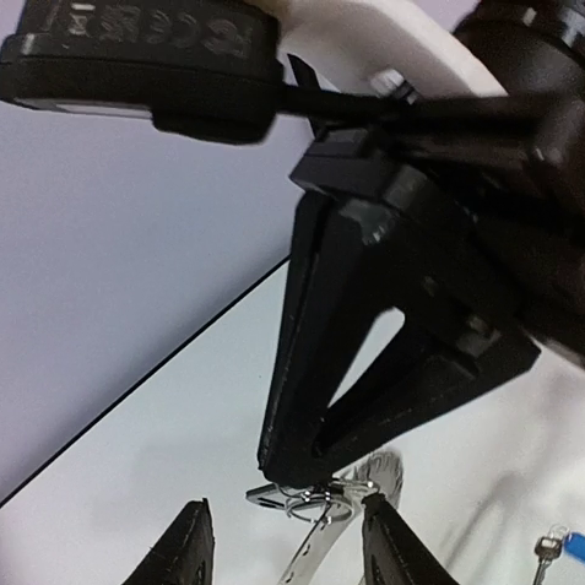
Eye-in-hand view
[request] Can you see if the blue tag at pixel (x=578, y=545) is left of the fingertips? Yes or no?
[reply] No.
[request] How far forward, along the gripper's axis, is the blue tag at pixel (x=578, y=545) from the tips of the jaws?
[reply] Estimated 0.08 meters.
